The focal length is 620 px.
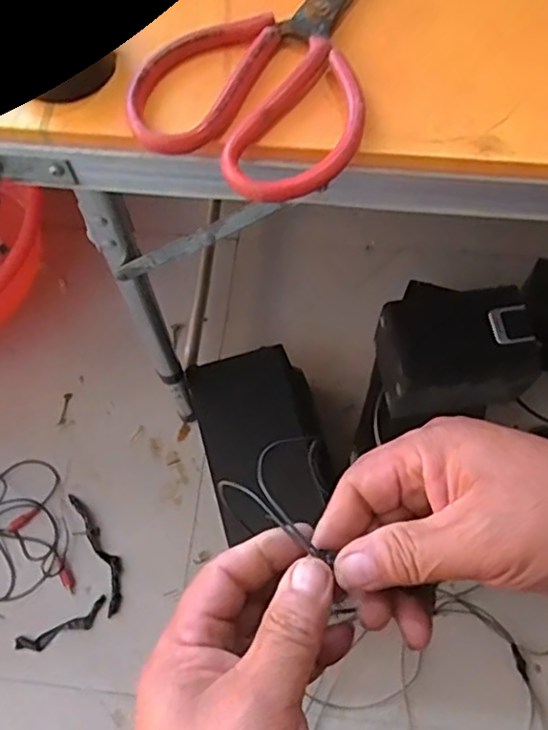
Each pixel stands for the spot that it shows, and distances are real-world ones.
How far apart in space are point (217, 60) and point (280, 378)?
0.424m

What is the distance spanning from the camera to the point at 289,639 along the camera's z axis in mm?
235

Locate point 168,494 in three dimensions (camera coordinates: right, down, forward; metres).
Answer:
(-0.131, 0.161, 0.782)

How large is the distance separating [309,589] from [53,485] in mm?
612

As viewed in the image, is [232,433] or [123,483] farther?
[123,483]

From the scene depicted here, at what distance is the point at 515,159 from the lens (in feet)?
0.964

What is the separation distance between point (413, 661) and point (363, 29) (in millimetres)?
624

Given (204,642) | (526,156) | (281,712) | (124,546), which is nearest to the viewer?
(281,712)

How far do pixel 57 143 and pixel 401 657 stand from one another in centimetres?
61.9

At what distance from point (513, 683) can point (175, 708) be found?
24.28 inches

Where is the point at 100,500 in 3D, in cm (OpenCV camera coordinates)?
(-21.4, 16.7, 78.0)

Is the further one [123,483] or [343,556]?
[123,483]

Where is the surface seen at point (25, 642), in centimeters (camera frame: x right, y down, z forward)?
(-28.1, 31.5, 72.0)

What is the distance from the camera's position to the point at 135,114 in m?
0.296

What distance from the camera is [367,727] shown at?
67.2 centimetres

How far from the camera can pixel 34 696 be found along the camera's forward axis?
0.697m

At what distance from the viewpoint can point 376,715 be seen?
67.4cm

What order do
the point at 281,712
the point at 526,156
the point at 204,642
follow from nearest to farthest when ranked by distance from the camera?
the point at 281,712
the point at 204,642
the point at 526,156

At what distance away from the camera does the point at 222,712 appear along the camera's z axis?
21.7 centimetres

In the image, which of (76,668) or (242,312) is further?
(242,312)

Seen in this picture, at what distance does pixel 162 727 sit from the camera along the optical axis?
22.2 centimetres

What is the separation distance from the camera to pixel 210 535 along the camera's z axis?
0.759m

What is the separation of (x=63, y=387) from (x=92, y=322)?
10.0 cm
